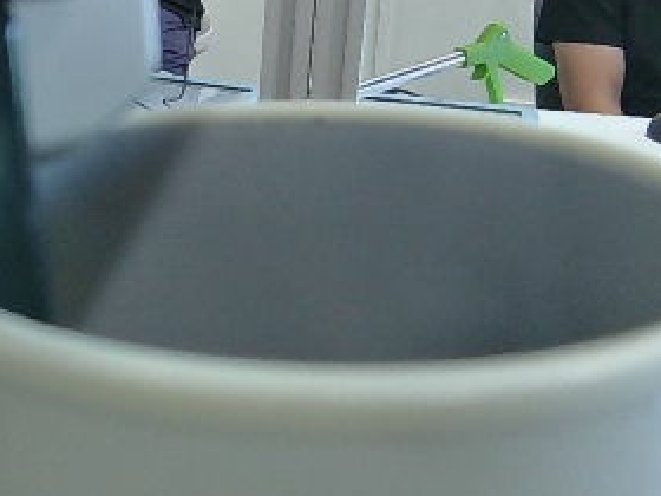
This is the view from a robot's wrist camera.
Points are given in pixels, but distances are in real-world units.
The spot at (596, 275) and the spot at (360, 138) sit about three centimetres from each other.
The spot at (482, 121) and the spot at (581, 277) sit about two centimetres from each other.
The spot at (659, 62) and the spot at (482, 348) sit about one hundred fifty-five centimetres from each other.
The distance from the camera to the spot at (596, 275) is fourteen centimetres.
